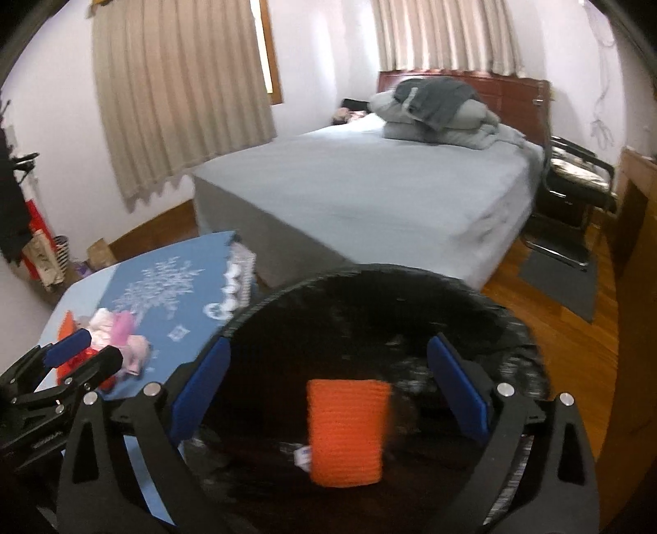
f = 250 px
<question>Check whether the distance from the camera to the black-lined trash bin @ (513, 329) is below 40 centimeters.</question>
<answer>yes</answer>
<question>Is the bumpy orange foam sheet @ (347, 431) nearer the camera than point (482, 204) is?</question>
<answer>yes</answer>
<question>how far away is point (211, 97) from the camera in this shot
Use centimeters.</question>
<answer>159.8 centimeters</answer>
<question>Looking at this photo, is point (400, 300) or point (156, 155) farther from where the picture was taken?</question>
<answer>point (156, 155)</answer>
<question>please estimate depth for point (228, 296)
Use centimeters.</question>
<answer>35.8 centimeters</answer>
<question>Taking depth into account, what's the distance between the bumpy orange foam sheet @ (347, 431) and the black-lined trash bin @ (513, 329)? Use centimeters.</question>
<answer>21.2 centimeters</answer>
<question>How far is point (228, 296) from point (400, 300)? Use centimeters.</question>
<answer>24.8 centimeters</answer>
